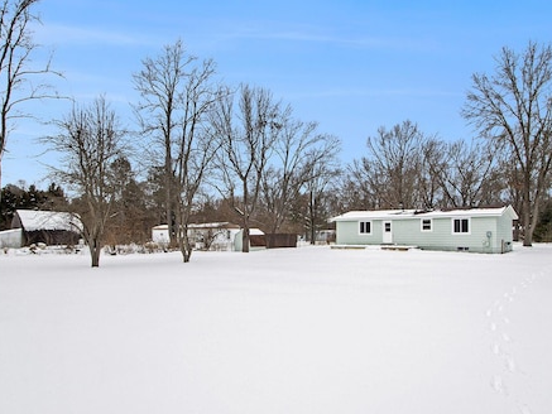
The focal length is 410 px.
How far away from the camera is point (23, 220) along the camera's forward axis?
28.0m

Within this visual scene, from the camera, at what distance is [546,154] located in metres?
27.3

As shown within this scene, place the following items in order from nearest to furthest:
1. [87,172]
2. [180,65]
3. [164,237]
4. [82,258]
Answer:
[87,172] < [82,258] < [180,65] < [164,237]

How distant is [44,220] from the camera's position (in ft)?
90.4

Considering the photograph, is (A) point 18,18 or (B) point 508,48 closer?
(A) point 18,18

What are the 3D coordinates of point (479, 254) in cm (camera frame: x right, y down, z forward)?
(1054, 249, 2120)

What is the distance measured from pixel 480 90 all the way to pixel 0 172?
29046 millimetres

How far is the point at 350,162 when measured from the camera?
1733 inches

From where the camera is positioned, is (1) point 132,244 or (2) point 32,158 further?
(1) point 132,244

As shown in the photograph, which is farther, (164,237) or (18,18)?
(164,237)

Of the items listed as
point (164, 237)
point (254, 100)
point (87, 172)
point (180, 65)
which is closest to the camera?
point (87, 172)

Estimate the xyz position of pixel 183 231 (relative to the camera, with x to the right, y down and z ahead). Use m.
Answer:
(-3.75, 1.01, 16.32)

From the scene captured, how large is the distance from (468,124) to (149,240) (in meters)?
23.6

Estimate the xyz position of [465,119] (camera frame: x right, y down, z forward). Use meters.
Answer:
(13.15, -6.06, 28.91)

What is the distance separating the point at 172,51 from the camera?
21735mm

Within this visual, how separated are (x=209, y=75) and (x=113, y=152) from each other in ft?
23.8

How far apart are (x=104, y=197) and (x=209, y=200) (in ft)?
37.9

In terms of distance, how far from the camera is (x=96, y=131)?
16061mm

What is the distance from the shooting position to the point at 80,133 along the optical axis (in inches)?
593

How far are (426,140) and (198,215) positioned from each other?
23.7 m

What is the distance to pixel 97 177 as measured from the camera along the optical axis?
1483 centimetres

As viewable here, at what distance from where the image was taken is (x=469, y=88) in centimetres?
2890

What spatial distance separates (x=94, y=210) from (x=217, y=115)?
44.0 ft
